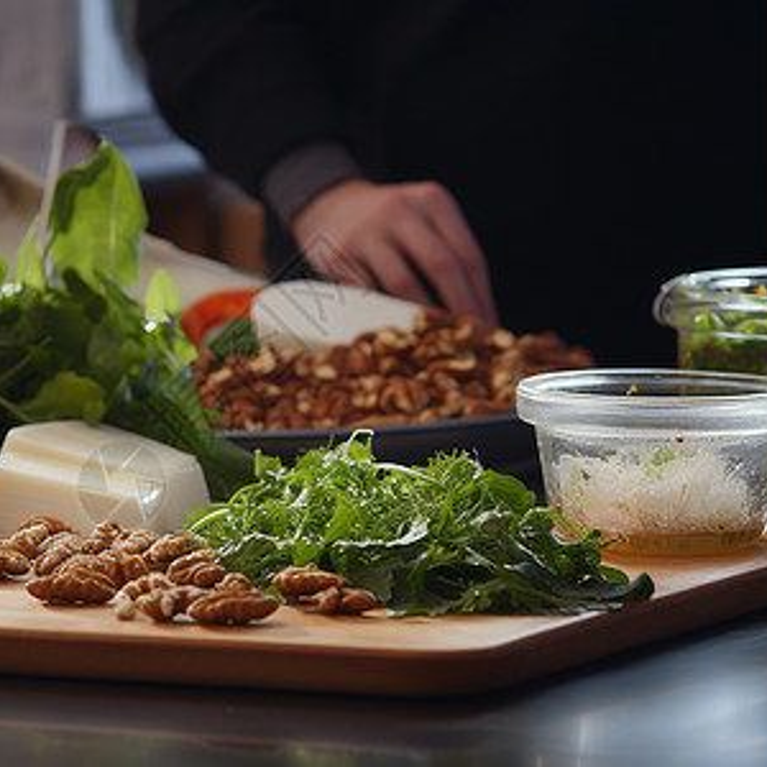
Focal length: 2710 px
In terms of distance to the camera, which is greater: the salad greens on board located at (412, 535) or the chopped walnut pile located at (384, 377)?
the chopped walnut pile
In three-dimensional space, how far apart are the knife blade located at (26, 205) and the chopped walnut pile located at (384, 377)? No need to be exact. Say it as you would aloud.
twenty-six centimetres
Please compare the knife blade located at (26, 205) and the spot at pixel (758, 16) and say which is nearer to the camera.
the knife blade located at (26, 205)
I want to know how far the white cheese block located at (88, 479) is from the camera. No need to be exact. Say it as you would aloud.
one hundred thirty centimetres
How much distance lies between the salad greens on board located at (412, 535) and the white cheese block located at (88, 479), point to point? No need to be exact. Say it as you would aloud.
twenty-one centimetres
How do the spot at pixel (594, 274) and the spot at pixel (297, 318) compare, which is closer to the camera?
the spot at pixel (297, 318)
